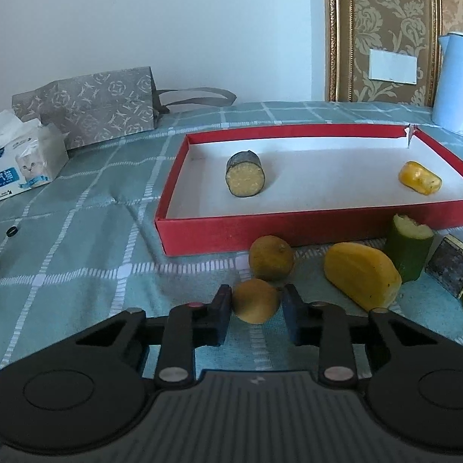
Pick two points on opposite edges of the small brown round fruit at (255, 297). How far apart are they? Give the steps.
Physical size ≈ 2.5 cm
Endpoints: (255, 278), (255, 323)
Size in the image = 323 − 278 = 45 px
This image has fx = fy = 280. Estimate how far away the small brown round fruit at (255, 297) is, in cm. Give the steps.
Depth = focal length × physical size / size in the image = 280 × 2.5 / 45 = 15.6 cm
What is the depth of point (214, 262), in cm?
20.2
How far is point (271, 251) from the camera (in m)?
0.176
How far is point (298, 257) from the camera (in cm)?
20.2
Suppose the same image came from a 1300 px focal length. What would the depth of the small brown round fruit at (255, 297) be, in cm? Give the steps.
Depth = focal length × physical size / size in the image = 1300 × 2.5 / 45 = 72.2 cm
